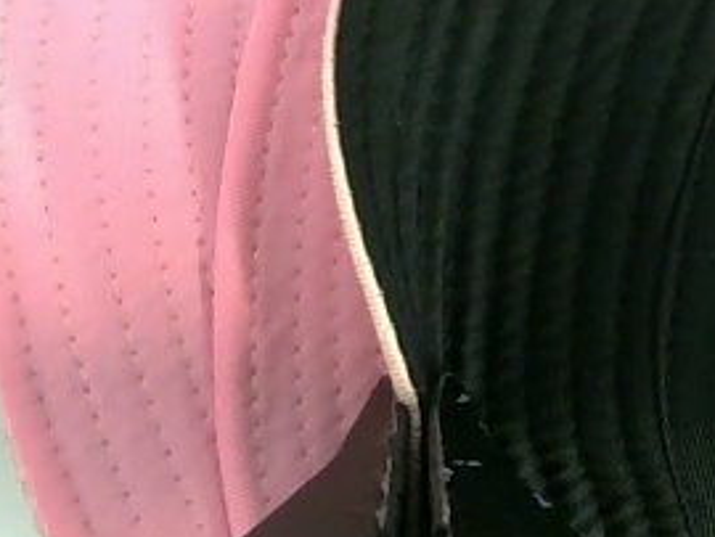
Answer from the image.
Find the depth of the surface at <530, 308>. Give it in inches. 6.1 in
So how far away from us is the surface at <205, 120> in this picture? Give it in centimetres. 18.9 cm
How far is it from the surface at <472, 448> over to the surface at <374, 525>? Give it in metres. 0.025 m
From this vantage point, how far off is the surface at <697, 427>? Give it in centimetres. 15.2 cm
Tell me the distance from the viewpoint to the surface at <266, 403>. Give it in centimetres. 17.0 cm
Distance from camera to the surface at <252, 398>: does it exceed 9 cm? yep
